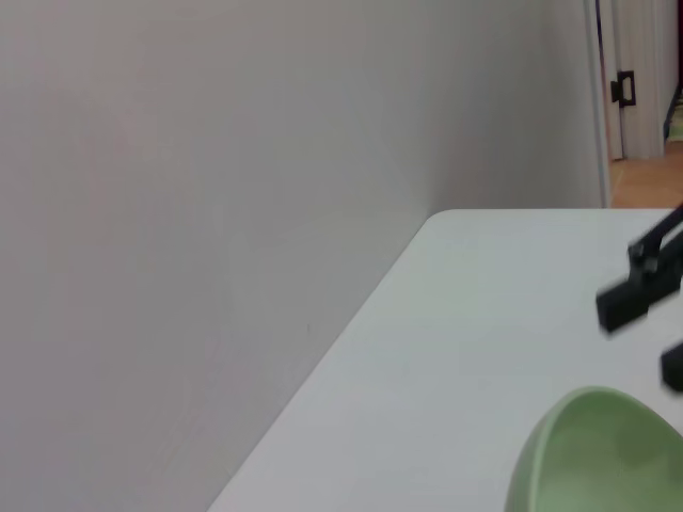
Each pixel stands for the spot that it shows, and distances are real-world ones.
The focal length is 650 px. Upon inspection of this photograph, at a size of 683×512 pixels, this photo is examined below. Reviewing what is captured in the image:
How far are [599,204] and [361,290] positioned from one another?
47.98 inches

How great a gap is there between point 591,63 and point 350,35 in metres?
1.089

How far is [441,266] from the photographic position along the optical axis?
69.4cm

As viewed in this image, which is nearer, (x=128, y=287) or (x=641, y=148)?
(x=128, y=287)

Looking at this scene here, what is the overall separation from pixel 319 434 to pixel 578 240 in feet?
1.084

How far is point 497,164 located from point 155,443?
0.728 meters

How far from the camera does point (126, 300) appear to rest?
416mm

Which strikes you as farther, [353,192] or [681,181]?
[681,181]

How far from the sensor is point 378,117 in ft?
2.220

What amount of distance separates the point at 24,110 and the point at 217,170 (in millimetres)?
154

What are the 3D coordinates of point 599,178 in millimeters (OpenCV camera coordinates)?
(676, -205, 1674)

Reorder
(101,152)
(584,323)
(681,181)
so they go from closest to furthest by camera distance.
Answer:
(101,152)
(584,323)
(681,181)

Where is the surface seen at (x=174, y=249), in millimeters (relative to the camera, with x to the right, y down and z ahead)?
(-110, -7, 447)

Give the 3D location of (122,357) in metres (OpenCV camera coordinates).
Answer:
(-0.135, 0.063, 0.416)

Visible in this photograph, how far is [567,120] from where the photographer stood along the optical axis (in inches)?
53.30

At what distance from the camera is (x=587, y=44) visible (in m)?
1.471

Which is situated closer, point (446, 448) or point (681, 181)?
point (446, 448)

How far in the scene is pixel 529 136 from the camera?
114.0 cm

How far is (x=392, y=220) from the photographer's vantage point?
0.718 metres

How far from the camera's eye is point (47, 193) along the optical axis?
1.192 feet

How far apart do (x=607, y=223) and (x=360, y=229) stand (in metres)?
0.253

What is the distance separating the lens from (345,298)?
2.101ft

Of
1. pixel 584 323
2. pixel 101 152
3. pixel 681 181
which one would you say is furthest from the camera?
pixel 681 181
